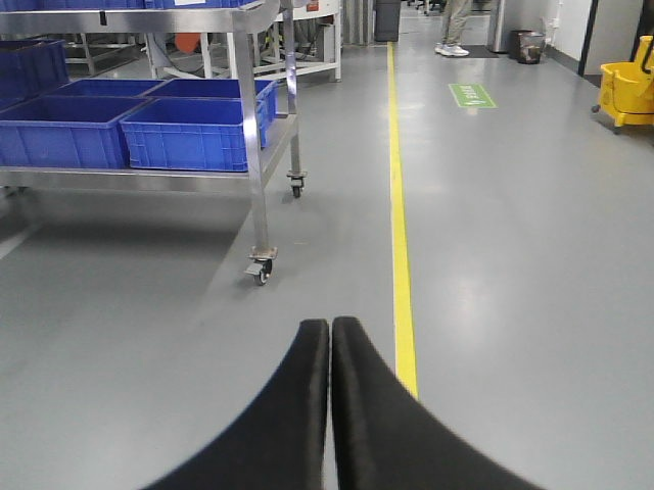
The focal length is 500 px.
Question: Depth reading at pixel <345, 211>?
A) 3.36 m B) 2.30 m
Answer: B) 2.30 m

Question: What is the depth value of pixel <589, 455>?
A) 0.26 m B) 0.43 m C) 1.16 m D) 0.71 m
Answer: C) 1.16 m

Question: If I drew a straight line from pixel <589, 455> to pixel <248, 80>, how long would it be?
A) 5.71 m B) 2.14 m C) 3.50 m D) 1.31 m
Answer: D) 1.31 m

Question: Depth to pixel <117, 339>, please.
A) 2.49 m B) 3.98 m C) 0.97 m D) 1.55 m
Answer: D) 1.55 m

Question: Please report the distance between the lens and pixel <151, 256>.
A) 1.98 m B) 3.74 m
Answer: A) 1.98 m

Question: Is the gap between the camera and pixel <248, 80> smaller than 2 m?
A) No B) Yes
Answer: B) Yes

